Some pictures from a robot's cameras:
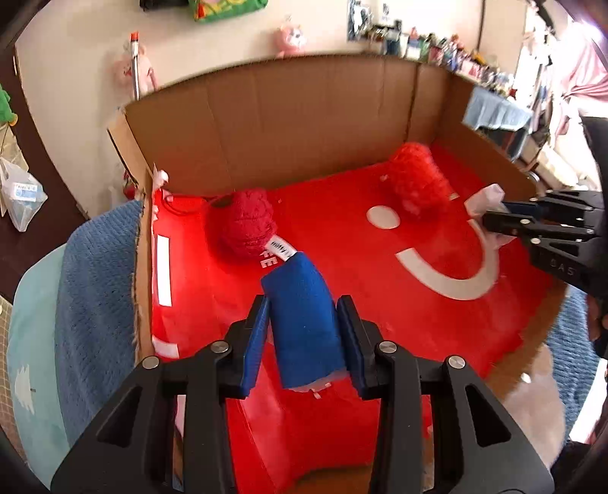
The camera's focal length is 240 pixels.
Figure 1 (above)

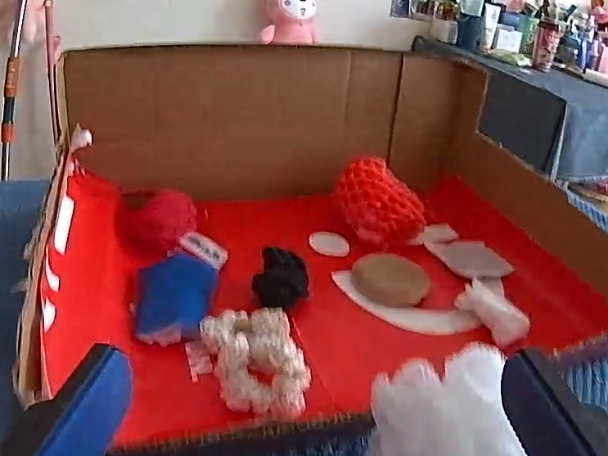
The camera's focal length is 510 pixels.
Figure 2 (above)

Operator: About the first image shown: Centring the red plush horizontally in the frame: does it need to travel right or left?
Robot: left
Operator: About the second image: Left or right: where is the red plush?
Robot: left
